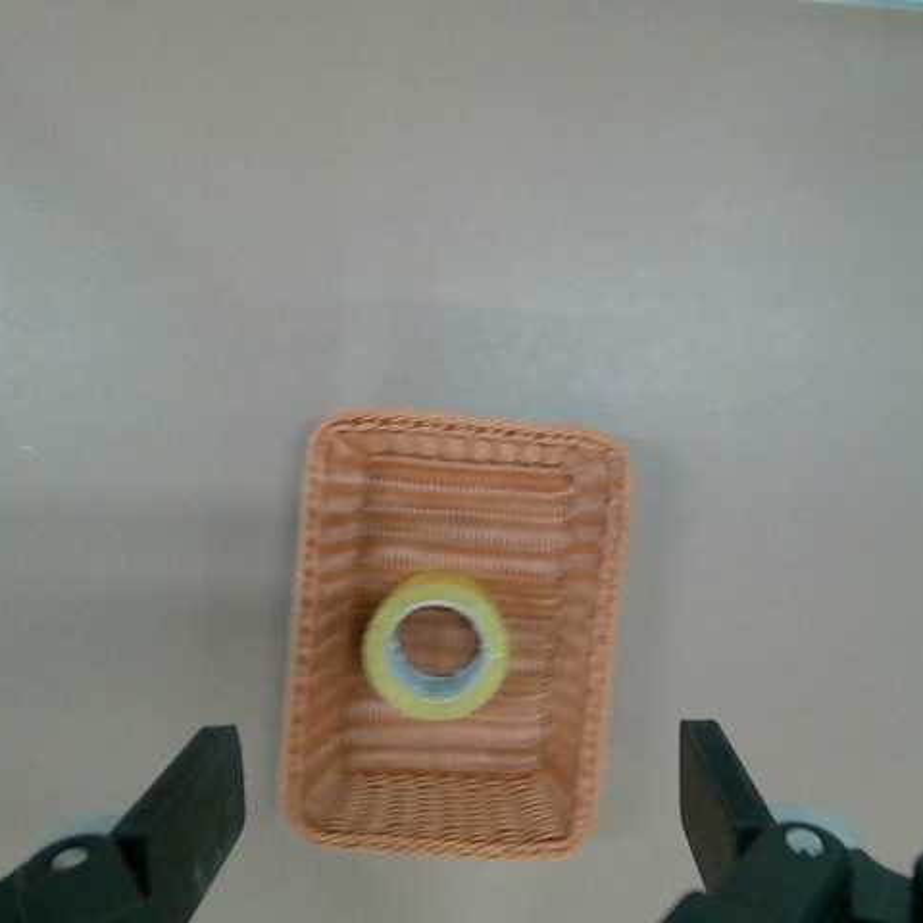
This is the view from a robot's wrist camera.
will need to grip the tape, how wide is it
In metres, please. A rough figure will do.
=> about 0.11 metres
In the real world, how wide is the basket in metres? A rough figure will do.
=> about 0.25 metres
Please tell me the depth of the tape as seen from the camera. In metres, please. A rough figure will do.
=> about 0.59 metres
